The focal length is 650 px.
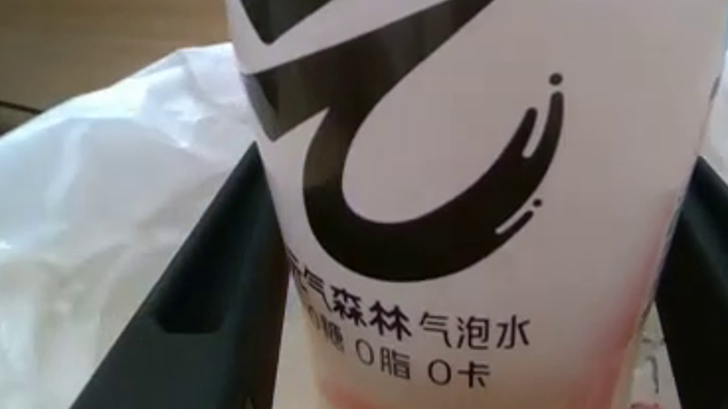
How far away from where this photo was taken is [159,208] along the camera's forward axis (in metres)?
0.201

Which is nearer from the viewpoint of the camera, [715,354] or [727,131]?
[715,354]

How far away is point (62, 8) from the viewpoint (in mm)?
382

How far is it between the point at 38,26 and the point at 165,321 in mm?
372

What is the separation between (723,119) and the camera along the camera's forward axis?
0.552ft

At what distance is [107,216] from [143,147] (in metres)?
0.022

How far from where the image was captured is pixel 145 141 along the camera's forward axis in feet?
0.614

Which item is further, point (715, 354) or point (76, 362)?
point (76, 362)

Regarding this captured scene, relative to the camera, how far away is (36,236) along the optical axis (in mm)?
172

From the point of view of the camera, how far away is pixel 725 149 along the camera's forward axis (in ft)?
0.572

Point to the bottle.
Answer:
(481,103)

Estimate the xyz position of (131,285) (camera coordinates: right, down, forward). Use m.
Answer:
(-0.071, 0.025, 0.208)

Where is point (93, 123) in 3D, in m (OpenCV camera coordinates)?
(-0.072, -0.022, 0.178)

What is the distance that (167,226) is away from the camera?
0.682ft

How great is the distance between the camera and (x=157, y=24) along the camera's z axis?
39.0 cm

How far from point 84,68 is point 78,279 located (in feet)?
0.935

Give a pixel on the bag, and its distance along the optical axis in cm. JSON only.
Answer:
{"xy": [6, 263], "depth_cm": 16.5}
